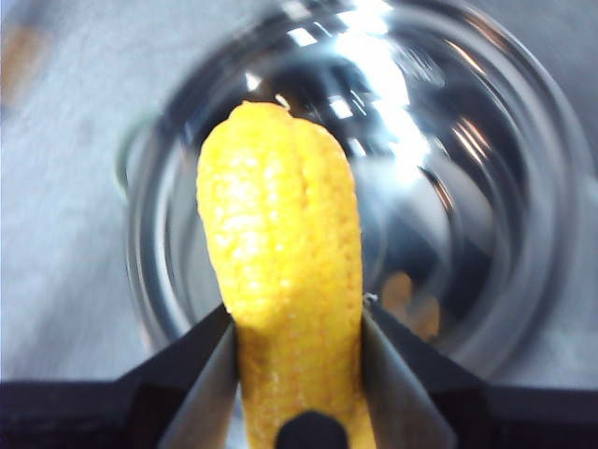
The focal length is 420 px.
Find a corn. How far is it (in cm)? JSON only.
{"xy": [277, 201], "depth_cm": 9.9}
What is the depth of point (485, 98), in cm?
24.4
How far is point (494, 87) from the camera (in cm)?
23.6
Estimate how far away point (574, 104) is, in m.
0.316
